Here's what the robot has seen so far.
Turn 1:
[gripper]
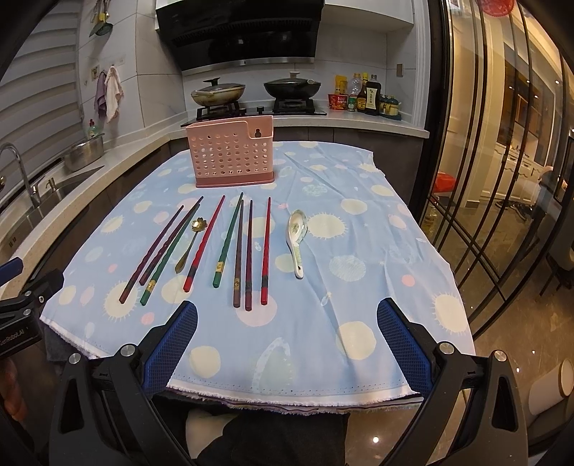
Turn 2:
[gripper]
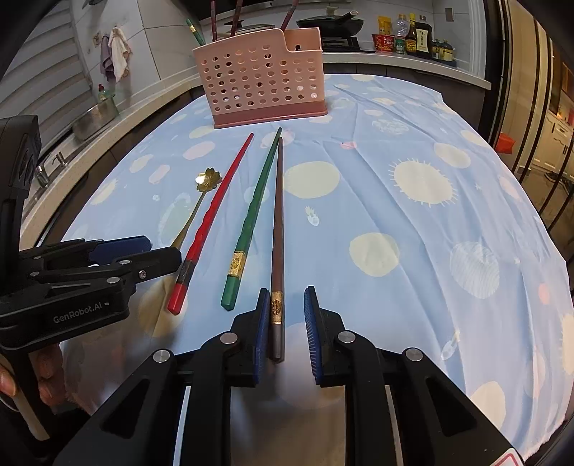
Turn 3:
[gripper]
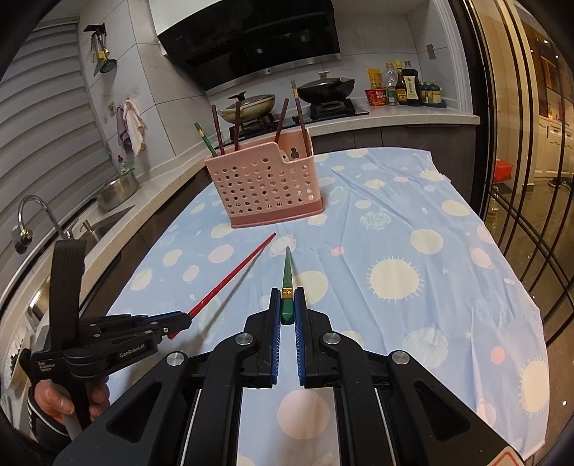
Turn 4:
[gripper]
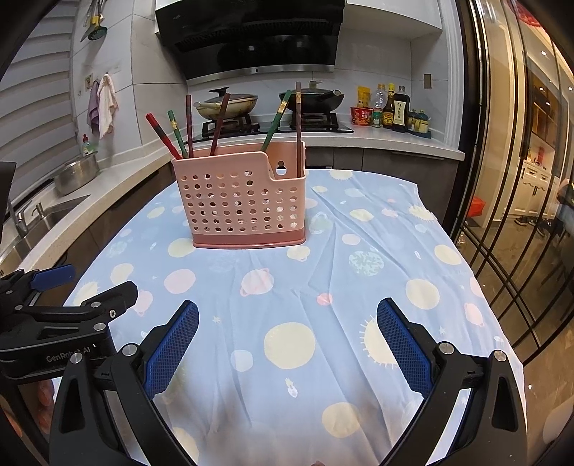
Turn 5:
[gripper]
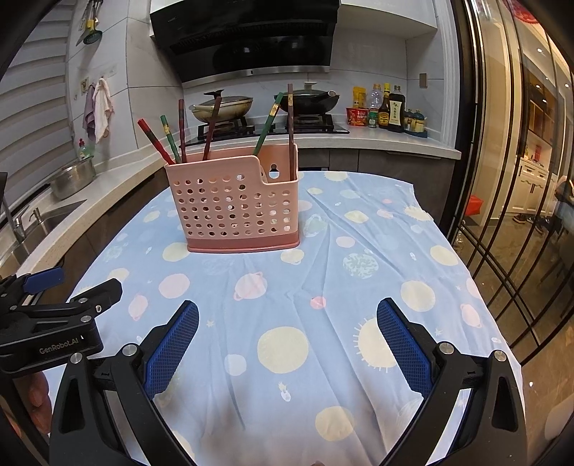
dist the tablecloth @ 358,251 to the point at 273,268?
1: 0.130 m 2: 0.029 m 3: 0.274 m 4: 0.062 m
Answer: 1
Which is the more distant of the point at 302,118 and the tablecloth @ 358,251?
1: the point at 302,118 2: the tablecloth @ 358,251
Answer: 1
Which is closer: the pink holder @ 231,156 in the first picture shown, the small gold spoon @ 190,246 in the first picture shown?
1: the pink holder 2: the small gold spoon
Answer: 2
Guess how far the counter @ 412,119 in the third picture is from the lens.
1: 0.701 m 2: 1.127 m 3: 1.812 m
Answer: 1
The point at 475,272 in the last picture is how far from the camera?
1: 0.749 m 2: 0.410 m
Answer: 1
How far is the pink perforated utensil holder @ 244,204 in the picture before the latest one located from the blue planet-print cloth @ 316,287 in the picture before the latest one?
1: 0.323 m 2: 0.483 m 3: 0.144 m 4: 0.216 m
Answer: 3
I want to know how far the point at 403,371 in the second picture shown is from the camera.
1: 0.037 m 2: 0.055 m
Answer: 2
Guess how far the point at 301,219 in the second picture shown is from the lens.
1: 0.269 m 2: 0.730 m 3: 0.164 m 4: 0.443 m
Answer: 3
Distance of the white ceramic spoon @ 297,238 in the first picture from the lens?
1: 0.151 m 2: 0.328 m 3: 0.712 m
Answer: 2
